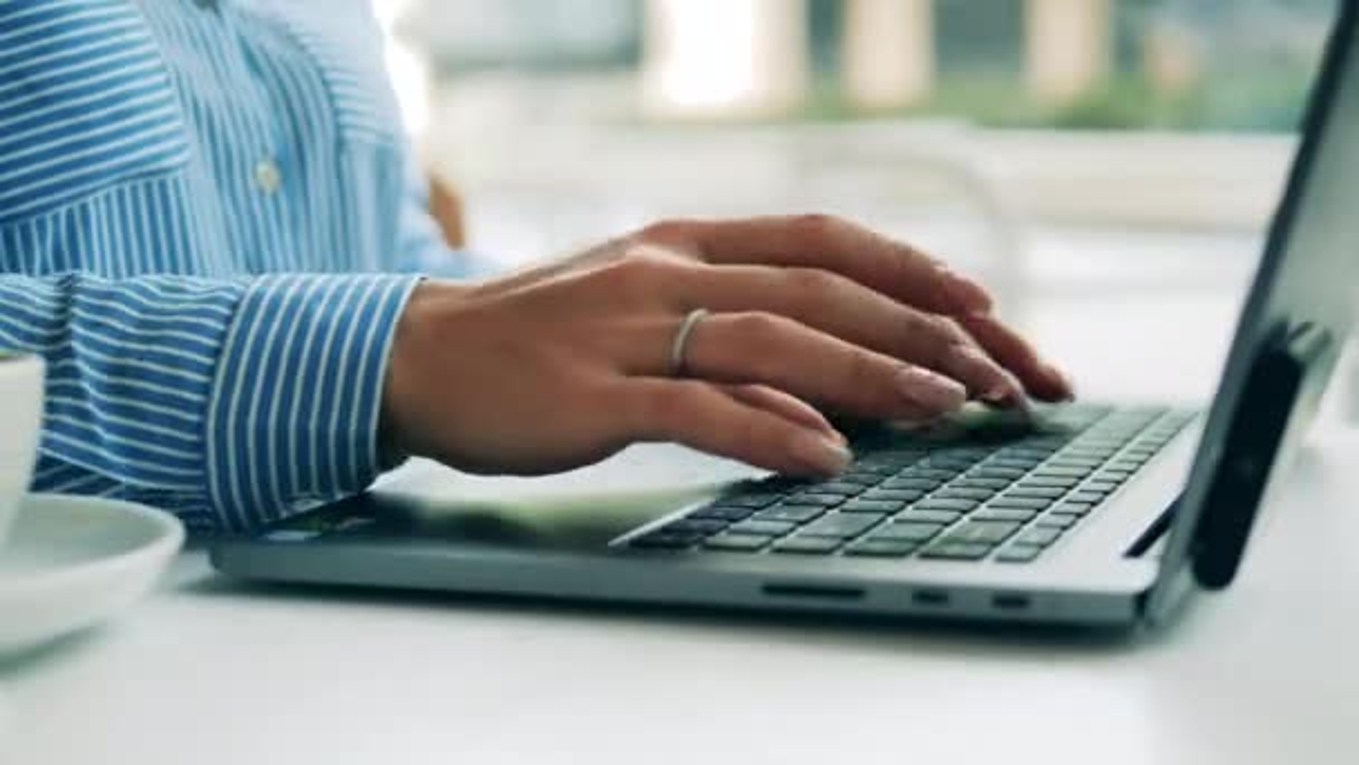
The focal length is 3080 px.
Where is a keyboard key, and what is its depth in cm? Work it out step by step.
Pixel: (841, 524)
Endpoints: (803, 531), (881, 517)
Apparent size = √((881 − 803)² + (531 − 517)²) = 79 px
True size ≈ 2.2 cm
Depth = focal length × true size ÷ apparent size = 3080 × 2.2 ÷ 79 = 85.8 cm
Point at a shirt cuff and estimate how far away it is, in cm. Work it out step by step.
Pixel: (300, 392)
Endpoints: (242, 529), (352, 276)
Apparent size = √((352 − 242)² + (529 − 276)²) = 276 px
True size ≈ 8.2 cm
Depth = focal length × true size ÷ apparent size = 3080 × 8.2 ÷ 276 = 91.5 cm
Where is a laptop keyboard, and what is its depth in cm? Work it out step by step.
Pixel: (939, 495)
Endpoints: (626, 544), (1190, 419)
Apparent size = √((1190 − 626)² + (544 − 419)²) = 578 px
True size ≈ 16.4 cm
Depth = focal length × true size ÷ apparent size = 3080 × 16.4 ÷ 578 = 87.4 cm
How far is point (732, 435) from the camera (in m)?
0.868
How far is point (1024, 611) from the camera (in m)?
0.774
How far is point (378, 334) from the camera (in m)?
0.915
